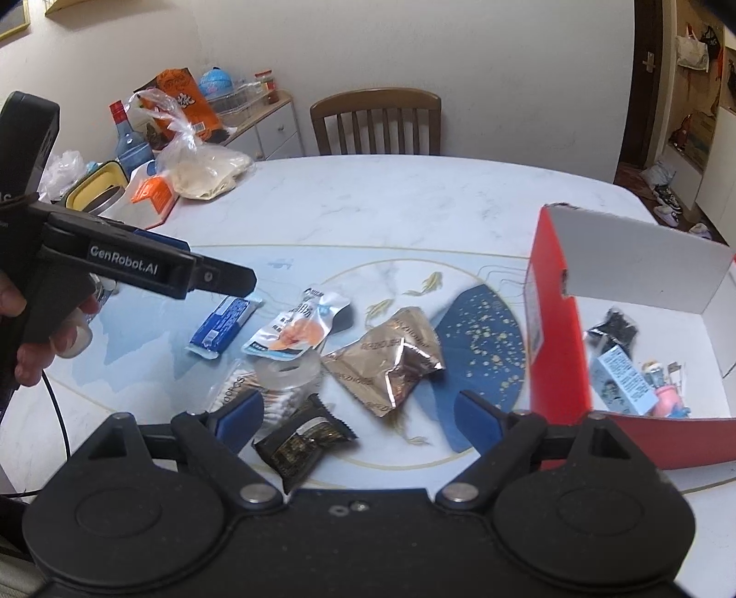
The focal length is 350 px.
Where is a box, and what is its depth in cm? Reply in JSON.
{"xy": [591, 262], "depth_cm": 31.0}
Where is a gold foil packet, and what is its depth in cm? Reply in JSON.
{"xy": [379, 368], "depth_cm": 28.6}
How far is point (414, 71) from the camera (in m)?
0.981
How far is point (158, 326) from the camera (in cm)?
39.6
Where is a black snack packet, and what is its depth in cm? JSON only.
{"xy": [292, 449], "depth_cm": 24.5}
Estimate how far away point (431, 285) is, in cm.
38.7
